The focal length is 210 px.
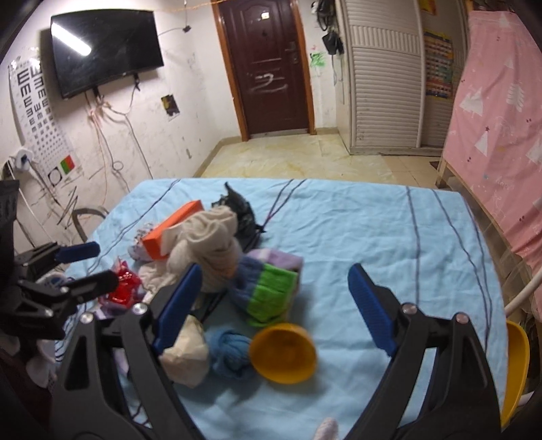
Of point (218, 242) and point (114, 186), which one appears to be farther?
point (114, 186)

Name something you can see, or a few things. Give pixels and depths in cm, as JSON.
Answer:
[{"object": "table", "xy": [372, 230], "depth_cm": 20.0}, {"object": "blue ball", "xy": [230, 352], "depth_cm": 10.9}]

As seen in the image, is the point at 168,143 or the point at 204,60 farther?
the point at 204,60

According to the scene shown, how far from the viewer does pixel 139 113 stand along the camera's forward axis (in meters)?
1.102

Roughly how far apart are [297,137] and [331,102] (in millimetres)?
598

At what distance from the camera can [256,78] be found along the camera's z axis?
6.683 feet

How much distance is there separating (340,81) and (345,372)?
6.914 feet

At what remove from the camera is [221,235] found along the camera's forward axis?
139mm

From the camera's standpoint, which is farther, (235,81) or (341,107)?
(235,81)

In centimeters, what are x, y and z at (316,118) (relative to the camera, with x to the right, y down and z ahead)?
(50.6, -113.5, 227.4)

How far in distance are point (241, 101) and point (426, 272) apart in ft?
8.379

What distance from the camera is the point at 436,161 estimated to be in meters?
1.609

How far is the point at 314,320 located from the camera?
0.144 metres

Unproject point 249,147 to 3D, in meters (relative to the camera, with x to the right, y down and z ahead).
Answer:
(-0.287, -0.777, 2.351)

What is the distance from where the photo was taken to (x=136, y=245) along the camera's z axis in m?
0.189

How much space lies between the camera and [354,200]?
0.236m

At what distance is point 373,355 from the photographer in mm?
112

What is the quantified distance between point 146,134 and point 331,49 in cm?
160.7
